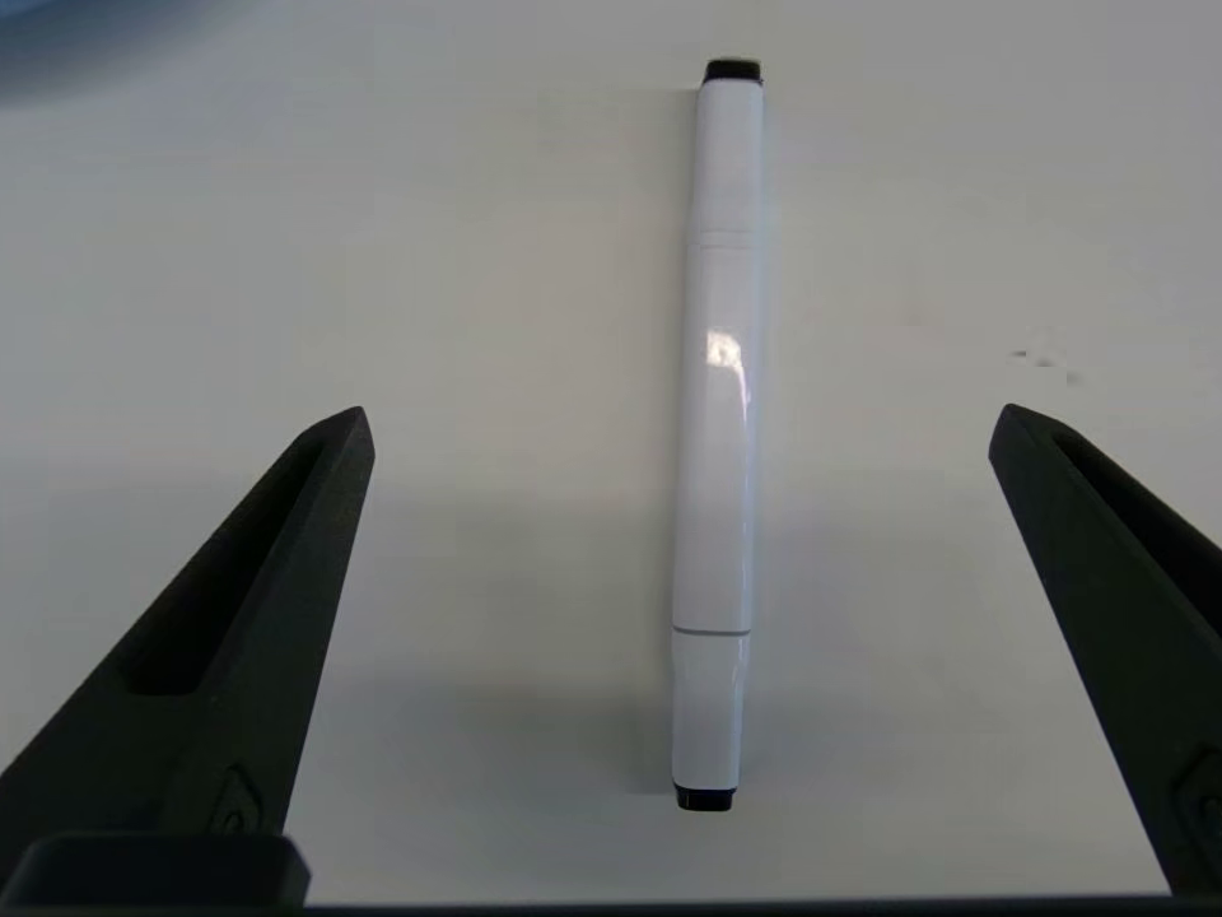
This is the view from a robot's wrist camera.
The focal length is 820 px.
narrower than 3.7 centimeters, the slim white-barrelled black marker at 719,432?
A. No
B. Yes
B
